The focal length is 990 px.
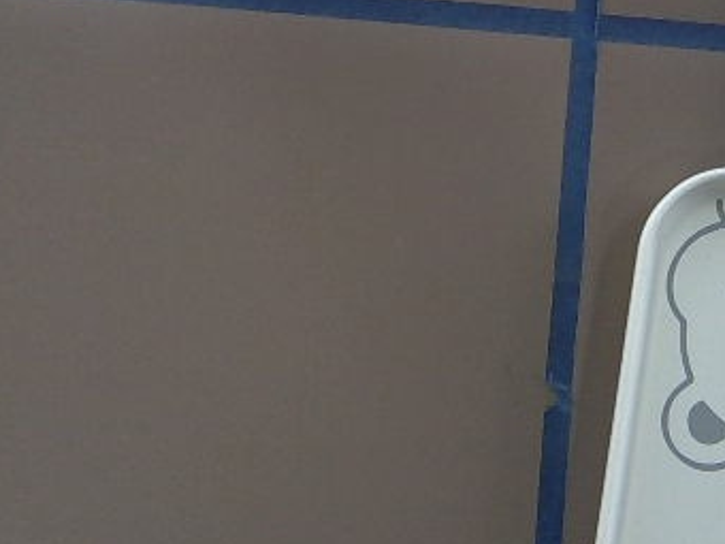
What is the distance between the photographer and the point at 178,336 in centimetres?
36.2

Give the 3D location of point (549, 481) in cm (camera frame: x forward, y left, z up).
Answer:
(36.3, -6.8, -7.6)

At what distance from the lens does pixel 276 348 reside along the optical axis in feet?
1.187

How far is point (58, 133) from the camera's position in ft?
1.176

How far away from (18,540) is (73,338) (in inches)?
2.90

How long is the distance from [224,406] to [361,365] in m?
0.051

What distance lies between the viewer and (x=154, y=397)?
1.191 ft

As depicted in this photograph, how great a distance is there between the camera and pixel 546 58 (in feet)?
1.167

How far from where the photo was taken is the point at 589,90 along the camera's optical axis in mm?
356

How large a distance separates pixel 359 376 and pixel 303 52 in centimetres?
11.9

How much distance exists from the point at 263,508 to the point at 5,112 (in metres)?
0.169

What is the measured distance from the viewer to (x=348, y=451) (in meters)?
0.364

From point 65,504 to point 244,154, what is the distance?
0.456 feet

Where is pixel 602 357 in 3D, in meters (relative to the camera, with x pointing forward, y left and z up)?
(0.361, -0.088, -0.031)

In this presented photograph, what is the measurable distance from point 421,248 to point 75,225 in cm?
12.3

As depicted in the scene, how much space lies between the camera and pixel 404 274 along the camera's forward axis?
36.0 cm

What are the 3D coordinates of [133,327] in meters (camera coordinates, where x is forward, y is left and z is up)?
(0.362, 0.081, -0.019)

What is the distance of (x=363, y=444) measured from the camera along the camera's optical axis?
14.31 inches
